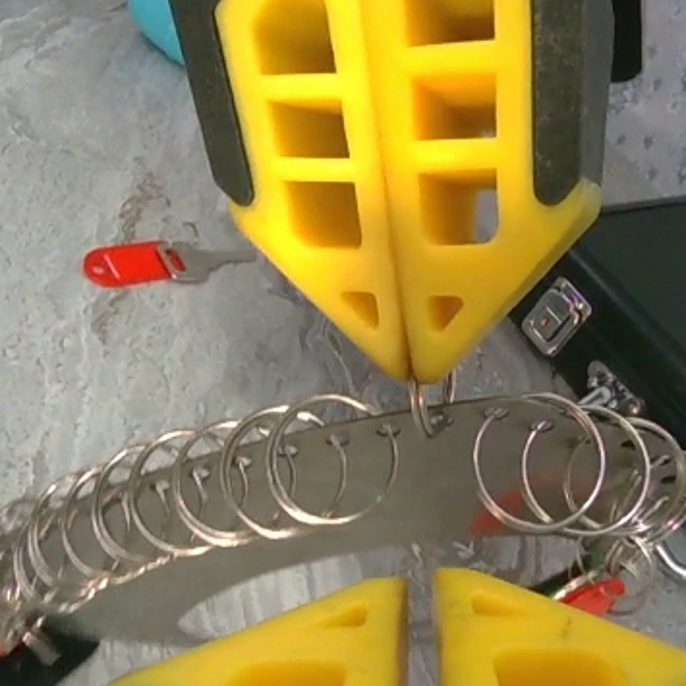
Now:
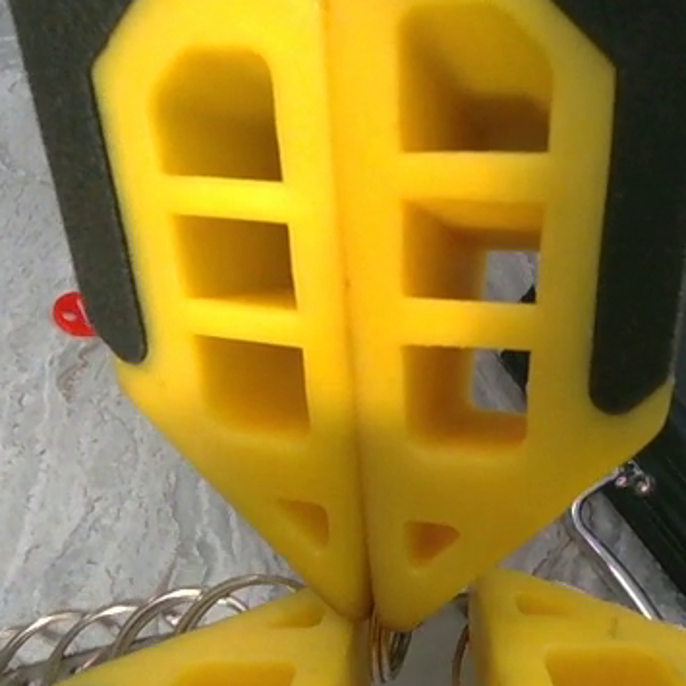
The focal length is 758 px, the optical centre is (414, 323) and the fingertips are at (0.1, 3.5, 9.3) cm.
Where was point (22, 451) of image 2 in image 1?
[66, 386]
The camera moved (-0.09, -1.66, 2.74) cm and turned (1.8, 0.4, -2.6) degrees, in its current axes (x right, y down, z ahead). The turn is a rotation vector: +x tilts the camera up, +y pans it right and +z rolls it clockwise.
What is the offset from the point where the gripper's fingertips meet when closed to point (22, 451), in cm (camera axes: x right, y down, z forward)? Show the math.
In image 1: (66, 386)
Lens distortion: small
With the camera's turn undone = (66, 386) rotated by (-1.8, -0.4, 2.6) degrees = (56, 394)
Parallax in y = 394 − 451 = -57 px
Pixels from centre = 394 − 323 = 71 px
Depth = (focal length × move down − pixels from centre × move ahead) / parallax = (758 × (-1.66) − 71 × 2.74) / (-57) = (-1258.28 − 194.54) / (-57) = -1452.82 / (-57) = 25.5 cm
Right of the camera ≈ -13.3 cm
Down from the camera ≈ 4.4 cm
Offset = (right, down, depth) − fingertips = (-13.3, 4.4, 25.5) − (0.1, 3.5, 9.3) = (-13.4, 0.9, 16.2) cm
Is that point where the fingertips would close? no
